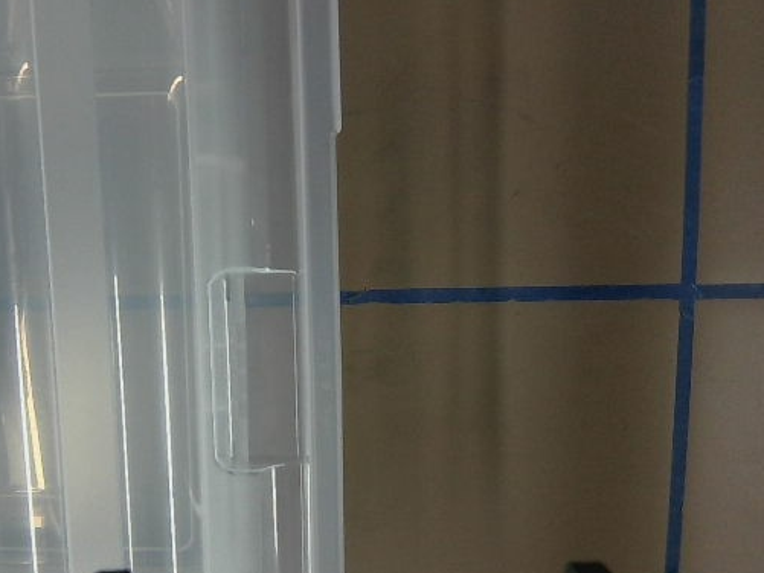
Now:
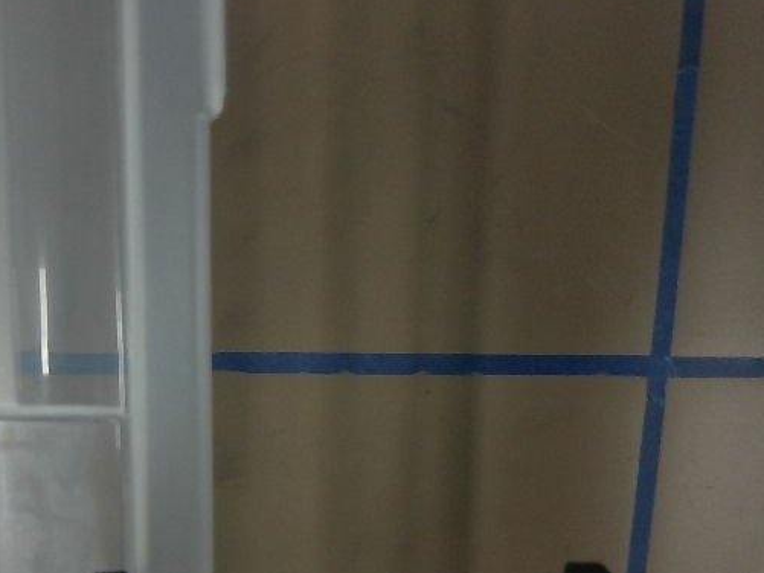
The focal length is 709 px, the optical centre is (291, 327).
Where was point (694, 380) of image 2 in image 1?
[715, 301]
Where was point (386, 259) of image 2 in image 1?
[484, 222]
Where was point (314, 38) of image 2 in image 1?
[430, 75]
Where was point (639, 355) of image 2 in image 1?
[672, 283]
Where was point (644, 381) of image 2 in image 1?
[677, 303]
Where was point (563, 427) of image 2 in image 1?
[617, 337]
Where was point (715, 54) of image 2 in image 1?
[716, 66]
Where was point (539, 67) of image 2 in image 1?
[586, 84]
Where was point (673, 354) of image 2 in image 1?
[698, 282]
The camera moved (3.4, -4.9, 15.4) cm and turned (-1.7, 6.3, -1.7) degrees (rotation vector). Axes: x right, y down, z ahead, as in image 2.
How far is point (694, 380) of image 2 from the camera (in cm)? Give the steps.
Same point in image 1: (715, 301)
Lens distortion: small
Corrected for the turn = (715, 301) rotated by (1.7, -6.3, 1.7) degrees = (617, 293)
Parallax in y = 293 - 380 = -87 px
Pixels from centre = 293 - 327 = -34 px
Depth = (focal length × move down - pixels from centre × move ahead) / parallax = (709 × (-4.9) - (-34) × 15.4) / (-87) = (-3474.1 - (-523.6)) / (-87) = -2950.5 / (-87) = 33.9 cm
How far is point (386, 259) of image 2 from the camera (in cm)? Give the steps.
Same point in image 1: (484, 222)
Lens distortion: small
Corrected for the turn = (484, 222) rotated by (1.7, -6.3, 1.7) degrees = (406, 208)
Parallax in y = 208 - 259 = -51 px
Pixels from centre = 208 - 327 = -119 px
Depth = (focal length × move down - pixels from centre × move ahead) / parallax = (709 × (-4.9) - (-119) × 15.4) / (-51) = (-3474.1 - (-1832.6)) / (-51) = -1641.5 / (-51) = 32.2 cm
